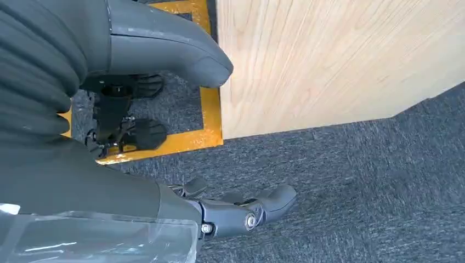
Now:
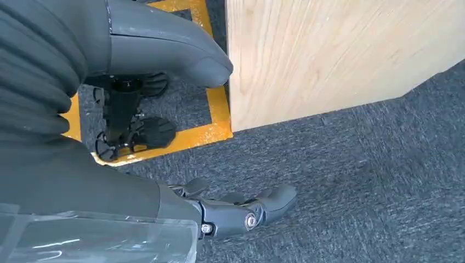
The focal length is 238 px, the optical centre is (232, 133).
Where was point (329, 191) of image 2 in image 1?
[313, 205]
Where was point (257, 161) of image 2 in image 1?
[245, 171]
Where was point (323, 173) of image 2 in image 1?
[309, 187]
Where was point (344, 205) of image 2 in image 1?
[327, 221]
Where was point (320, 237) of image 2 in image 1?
[301, 251]
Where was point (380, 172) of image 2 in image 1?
[365, 190]
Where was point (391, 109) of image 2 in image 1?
[381, 128]
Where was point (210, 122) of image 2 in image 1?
[201, 127]
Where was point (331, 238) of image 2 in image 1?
[312, 252]
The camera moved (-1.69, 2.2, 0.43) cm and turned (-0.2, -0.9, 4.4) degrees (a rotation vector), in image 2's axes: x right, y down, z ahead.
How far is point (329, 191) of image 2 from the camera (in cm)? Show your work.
Match in image 1: (313, 205)
Lens distortion: small
Without the rotation = (313, 205) rotated by (0.2, 0.9, -4.4) degrees = (322, 198)
Disparity in x = 322 - 329 = -7 px, too small to triangulate
Depth: about 69.9 cm
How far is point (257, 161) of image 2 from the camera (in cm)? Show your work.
Match in image 1: (245, 171)
Lens distortion: small
Without the rotation = (245, 171) rotated by (0.2, 0.9, -4.4) degrees = (252, 169)
Disparity in y = 169 - 161 = 8 px, too small to triangulate
Depth: about 72.7 cm
